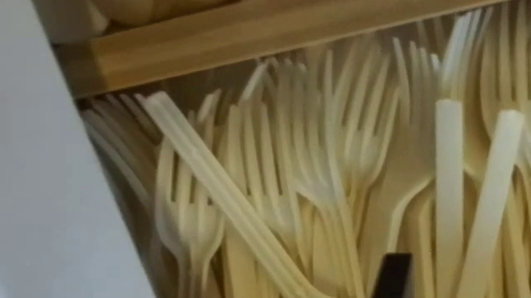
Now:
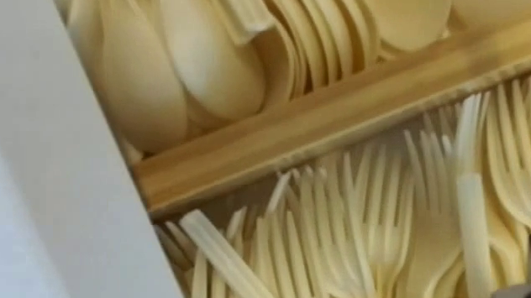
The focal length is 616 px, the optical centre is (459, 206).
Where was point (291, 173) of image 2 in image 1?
[270, 62]
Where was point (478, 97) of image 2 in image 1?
[477, 15]
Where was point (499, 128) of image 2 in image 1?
[496, 50]
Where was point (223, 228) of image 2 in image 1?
[193, 111]
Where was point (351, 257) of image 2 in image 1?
[322, 160]
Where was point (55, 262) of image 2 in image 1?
out of view
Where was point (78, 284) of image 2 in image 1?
out of view
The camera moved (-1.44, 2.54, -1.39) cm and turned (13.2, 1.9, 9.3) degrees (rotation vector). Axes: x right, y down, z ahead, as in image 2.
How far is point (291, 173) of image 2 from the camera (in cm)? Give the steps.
Same point in image 1: (270, 62)
Lens distortion: small
With the camera's turn undone = (270, 62) rotated by (-13.2, -1.9, -9.3) degrees = (242, 239)
Disparity in y = 239 - 173 = 66 px
Pixels from centre = 239 - 206 = 33 px
Depth = (focal length × move down - pixels from centre × move ahead) / disparity = (616 × 2.54 - 33 × (-1.39)) / 66 = (1564.64 - (-45.87)) / 66 = 1610.51 / 66 = 24.4 cm
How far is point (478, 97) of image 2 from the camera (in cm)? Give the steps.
Same point in image 1: (477, 15)
Lens distortion: small
With the camera's turn undone = (477, 15) rotated by (-13.2, -1.9, -9.3) degrees = (438, 163)
Disparity in y = 163 - 97 = 66 px
Pixels from centre = 163 - 206 = -43 px
Depth = (focal length × move down - pixels from centre × move ahead) / disparity = (616 × 2.54 - (-43) × (-1.39)) / 66 = (1564.64 - 59.77) / 66 = 1504.87 / 66 = 22.8 cm
